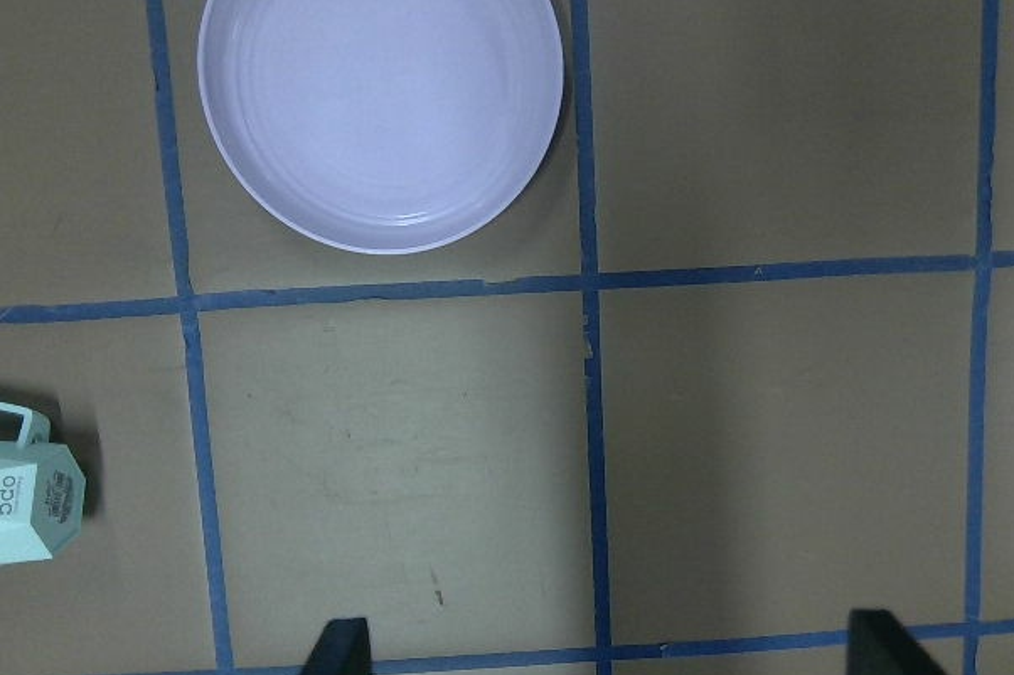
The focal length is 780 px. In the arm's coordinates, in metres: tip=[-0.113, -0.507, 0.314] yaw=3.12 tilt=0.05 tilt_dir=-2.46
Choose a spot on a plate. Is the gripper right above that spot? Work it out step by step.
Plate: pixel (379, 79)
Where the gripper would land: (549, 402)
Offset right in the picture: about -0.094 m
Offset up in the picture: about 0.190 m
Picture right, in the arm's axes = (cos(yaw), sin(yaw)) = (cos(3.12), sin(3.12)) = (-1.000, 0.022)
Picture up, in the arm's axes = (-sin(yaw), cos(yaw)) = (-0.022, -1.000)
Move = offset right * picture right + offset up * picture up = -0.094 * (-1.000, 0.022) + 0.190 * (-0.022, -1.000) = (0.090, -0.192) m
Target = tip + move = (-0.113, -0.507) + (0.090, -0.192) = (-0.023, -0.699) m
Length of the move = sqrt(0.090^2 + (-0.192)^2) = 0.212 m
Lined up (within 0.02 m)? 0.212 >= 0.02, so no
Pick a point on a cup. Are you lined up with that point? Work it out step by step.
Cup: pixel (42, 482)
Where the gripper would land: (549, 402)
Offset right in the picture: about -0.283 m
Offset up in the picture: about -0.032 m
Picture right, in the arm's axes = (cos(yaw), sin(yaw)) = (cos(3.12), sin(3.12)) = (-1.000, 0.022)
Picture up, in the arm's axes = (-sin(yaw), cos(yaw)) = (-0.022, -1.000)
Move = offset right * picture right + offset up * picture up = -0.283 * (-1.000, 0.022) + (-0.032) * (-0.022, -1.000) = (0.284, 0.026) m
Target = tip + move = (-0.113, -0.507) + (0.284, 0.026) = (0.171, -0.481) m
Length of the move = sqrt(0.284^2 + 0.026^2) = 0.285 m
Lined up (within 0.02 m)? 0.285 >= 0.02, so no
